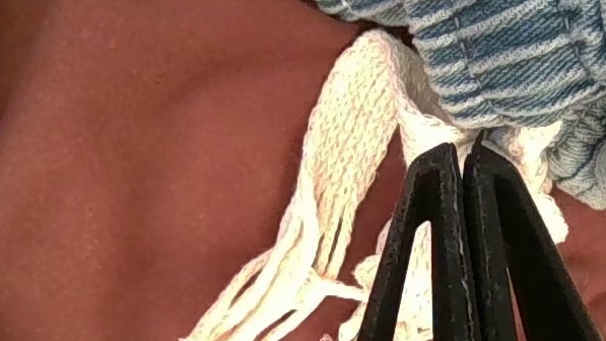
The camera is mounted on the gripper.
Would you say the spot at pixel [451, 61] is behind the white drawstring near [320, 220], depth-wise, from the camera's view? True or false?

False.

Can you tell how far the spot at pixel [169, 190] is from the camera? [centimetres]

Around 17.7 cm.

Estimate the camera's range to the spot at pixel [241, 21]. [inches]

Around 6.6 in.

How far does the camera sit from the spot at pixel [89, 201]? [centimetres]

Around 17.3 cm.

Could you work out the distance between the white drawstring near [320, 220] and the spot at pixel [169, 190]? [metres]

Around 0.042 m.

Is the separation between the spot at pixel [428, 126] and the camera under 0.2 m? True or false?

True.

